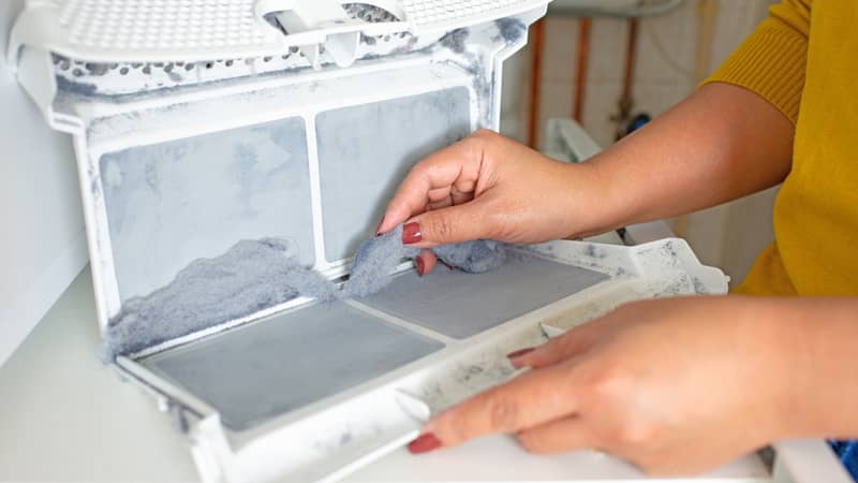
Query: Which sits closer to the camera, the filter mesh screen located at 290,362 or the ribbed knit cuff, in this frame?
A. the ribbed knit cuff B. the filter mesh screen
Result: B. the filter mesh screen
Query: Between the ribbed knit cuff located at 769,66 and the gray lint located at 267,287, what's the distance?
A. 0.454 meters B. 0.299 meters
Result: A. 0.454 meters
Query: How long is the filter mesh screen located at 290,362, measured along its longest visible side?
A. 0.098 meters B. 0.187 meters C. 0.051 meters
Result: B. 0.187 meters
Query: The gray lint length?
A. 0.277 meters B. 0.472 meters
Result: A. 0.277 meters
